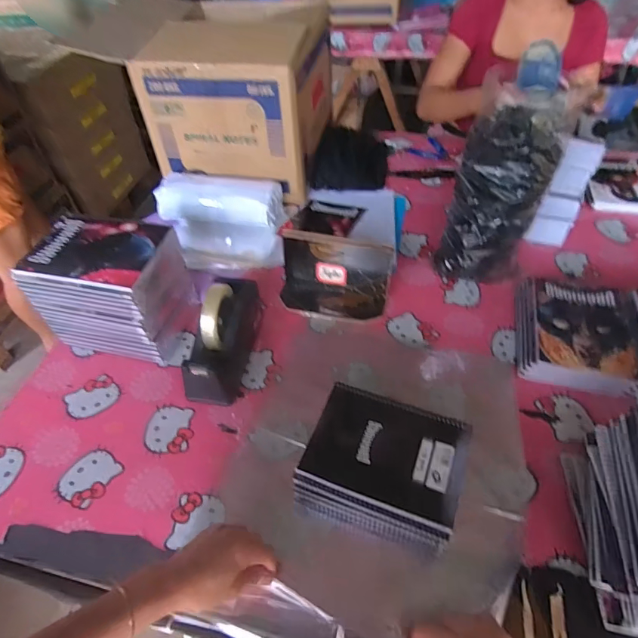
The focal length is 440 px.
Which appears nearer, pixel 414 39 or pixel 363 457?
pixel 363 457

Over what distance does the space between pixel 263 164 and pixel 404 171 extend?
381mm

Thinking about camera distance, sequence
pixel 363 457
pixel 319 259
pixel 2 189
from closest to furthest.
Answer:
pixel 363 457
pixel 319 259
pixel 2 189

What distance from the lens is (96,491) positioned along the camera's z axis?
606 mm

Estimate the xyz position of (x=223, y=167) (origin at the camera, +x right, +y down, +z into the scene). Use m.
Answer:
(-0.223, -0.348, 1.034)

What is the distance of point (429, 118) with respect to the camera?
1267mm

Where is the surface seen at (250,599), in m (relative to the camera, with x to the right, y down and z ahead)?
(-0.085, 0.346, 0.526)

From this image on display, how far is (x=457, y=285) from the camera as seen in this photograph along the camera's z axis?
0.874 metres

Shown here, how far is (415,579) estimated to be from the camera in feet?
1.773

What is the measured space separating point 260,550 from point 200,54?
0.988m

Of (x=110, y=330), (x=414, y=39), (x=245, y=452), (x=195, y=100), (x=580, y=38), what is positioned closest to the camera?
(x=245, y=452)

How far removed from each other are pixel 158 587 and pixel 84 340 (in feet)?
1.542

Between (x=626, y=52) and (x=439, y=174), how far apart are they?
1452mm

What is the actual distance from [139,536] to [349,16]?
213.9 cm

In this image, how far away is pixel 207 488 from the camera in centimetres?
60.3

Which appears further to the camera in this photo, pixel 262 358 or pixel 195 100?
pixel 195 100

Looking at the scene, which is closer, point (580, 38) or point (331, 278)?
point (331, 278)

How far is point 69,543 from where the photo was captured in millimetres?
559

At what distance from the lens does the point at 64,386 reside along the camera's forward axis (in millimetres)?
721

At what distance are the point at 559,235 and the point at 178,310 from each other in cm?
78.4

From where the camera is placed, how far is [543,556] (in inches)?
21.33

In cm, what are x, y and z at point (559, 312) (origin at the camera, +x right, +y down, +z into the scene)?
(40.6, -0.9, 75.5)

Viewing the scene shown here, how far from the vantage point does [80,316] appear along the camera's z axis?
704mm
